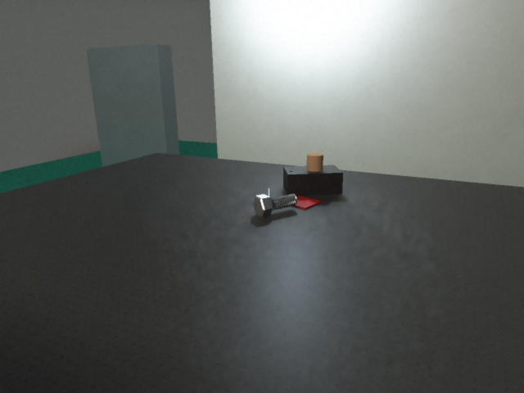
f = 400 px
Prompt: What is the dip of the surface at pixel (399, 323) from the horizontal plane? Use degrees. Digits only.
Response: 0

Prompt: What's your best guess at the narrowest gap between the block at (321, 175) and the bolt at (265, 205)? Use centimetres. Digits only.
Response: 6.2

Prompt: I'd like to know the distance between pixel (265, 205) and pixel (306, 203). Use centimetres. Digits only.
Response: 9.3

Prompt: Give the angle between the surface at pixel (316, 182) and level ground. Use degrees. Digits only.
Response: 90

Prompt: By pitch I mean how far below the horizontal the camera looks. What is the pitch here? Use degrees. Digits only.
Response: 17

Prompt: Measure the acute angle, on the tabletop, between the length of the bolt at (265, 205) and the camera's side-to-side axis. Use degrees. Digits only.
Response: 30

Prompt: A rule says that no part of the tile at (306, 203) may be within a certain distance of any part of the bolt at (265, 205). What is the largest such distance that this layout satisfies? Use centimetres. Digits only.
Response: 0.7

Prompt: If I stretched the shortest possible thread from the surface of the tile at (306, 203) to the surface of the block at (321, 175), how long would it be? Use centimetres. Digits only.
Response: 1.3

